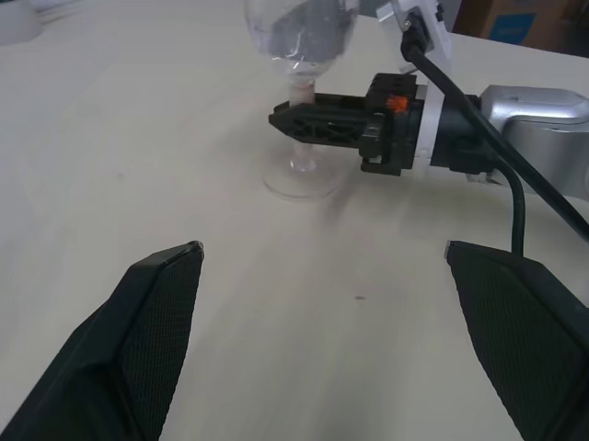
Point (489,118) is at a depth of 221 millimetres.
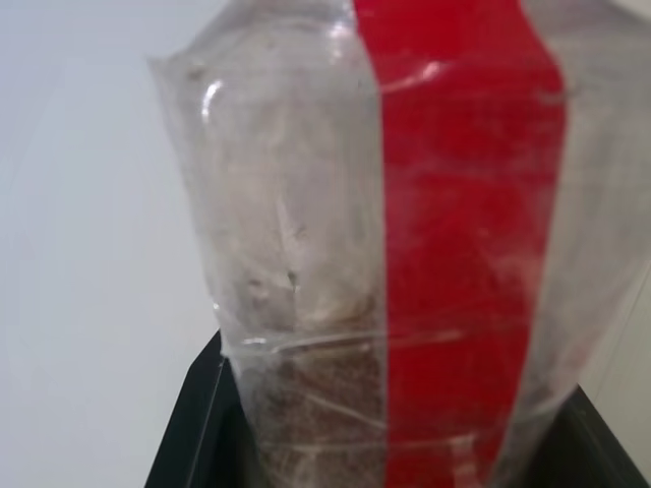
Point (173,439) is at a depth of 59 millimetres.
